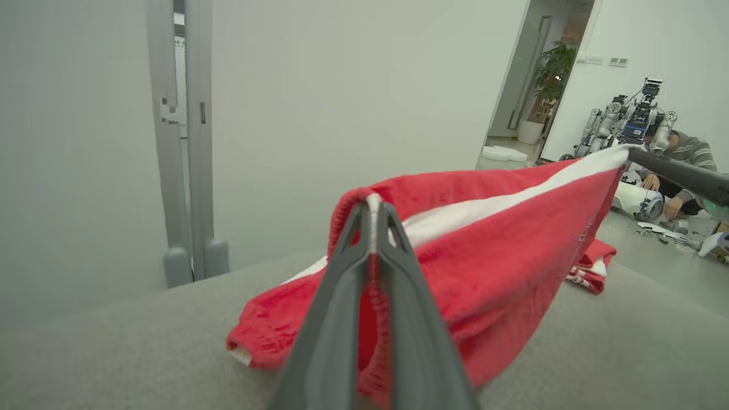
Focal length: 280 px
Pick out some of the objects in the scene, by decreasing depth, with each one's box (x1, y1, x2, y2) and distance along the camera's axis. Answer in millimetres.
- green potted plant: [518, 40, 577, 144], 3608 mm
- humanoid robot: [560, 78, 677, 221], 1924 mm

